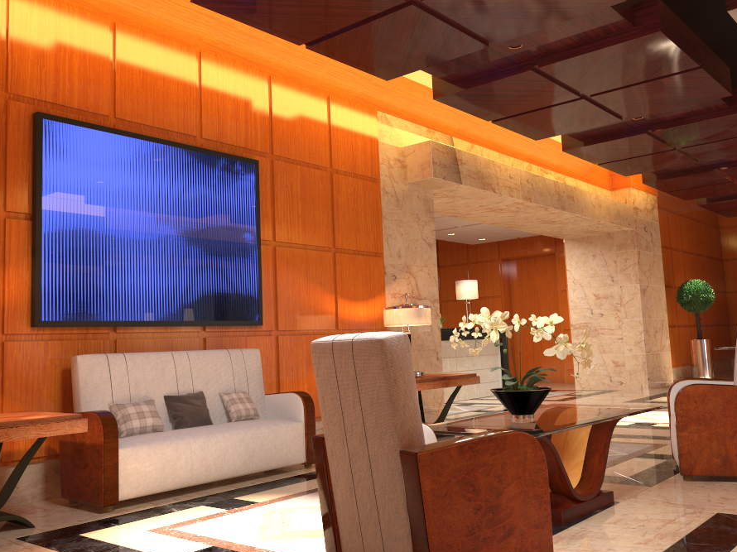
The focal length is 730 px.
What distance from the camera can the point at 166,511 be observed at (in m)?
4.33

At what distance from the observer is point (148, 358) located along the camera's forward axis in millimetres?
5162

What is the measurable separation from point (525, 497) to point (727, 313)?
17642 millimetres

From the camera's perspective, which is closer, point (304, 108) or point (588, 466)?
point (588, 466)

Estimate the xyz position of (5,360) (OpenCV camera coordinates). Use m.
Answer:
(-2.31, 0.54, 4.64)

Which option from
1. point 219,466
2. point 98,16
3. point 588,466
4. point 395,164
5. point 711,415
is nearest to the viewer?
point 588,466

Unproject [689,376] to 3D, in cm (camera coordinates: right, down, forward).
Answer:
(670, 209, 1549)

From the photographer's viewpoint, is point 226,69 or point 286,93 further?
point 286,93

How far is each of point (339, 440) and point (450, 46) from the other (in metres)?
4.03

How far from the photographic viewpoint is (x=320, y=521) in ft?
12.9

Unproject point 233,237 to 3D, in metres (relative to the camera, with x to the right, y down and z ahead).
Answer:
(-1.14, -0.32, 6.13)

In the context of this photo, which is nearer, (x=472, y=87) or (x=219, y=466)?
(x=219, y=466)

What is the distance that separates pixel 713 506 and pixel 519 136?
24.1 ft

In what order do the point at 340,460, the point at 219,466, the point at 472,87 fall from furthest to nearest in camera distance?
1. the point at 472,87
2. the point at 219,466
3. the point at 340,460

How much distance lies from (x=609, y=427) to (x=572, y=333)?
31.3ft

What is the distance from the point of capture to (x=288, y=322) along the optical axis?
6.60 meters

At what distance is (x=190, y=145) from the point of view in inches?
234

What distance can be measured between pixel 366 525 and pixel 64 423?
2115 millimetres

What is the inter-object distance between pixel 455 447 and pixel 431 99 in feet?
22.8

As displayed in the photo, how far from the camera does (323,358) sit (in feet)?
9.22

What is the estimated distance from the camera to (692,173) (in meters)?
11.1

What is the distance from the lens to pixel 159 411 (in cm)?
511

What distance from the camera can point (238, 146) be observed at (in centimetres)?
636
